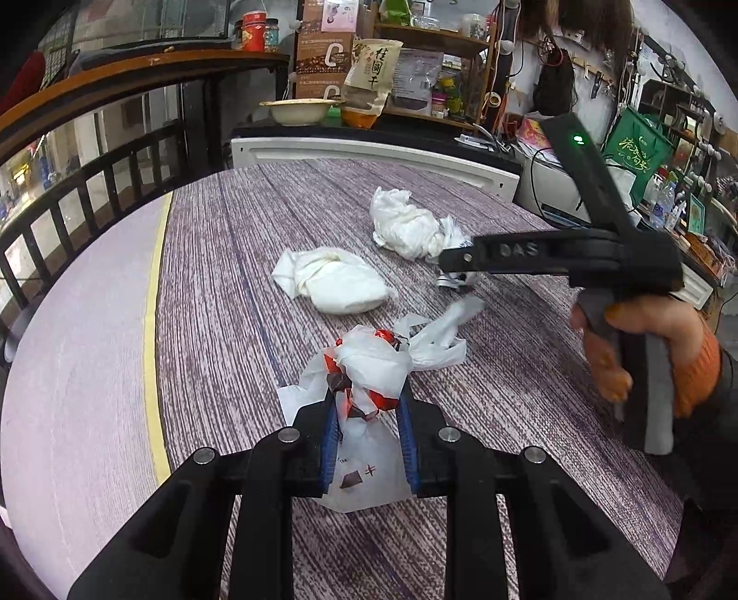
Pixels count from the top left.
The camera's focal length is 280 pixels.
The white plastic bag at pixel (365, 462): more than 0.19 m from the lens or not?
Nope
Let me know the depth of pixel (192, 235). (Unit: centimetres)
26.8 cm
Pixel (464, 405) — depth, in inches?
6.4 in
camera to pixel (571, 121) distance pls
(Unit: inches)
4.2 in
